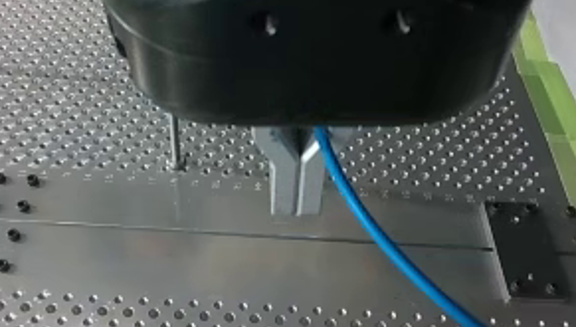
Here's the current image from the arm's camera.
Prompt: Less than 50 inches from the camera: is that where point (x=462, y=217) is? Reply YES or NO.
Response: YES

Prompt: Less than 10 inches from the camera: is that where point (x=44, y=272) is? Reply YES or NO.
Response: NO

Prompt: Less than 16 inches from the camera: is that where point (x=92, y=211) is? Reply YES or NO.
Response: NO

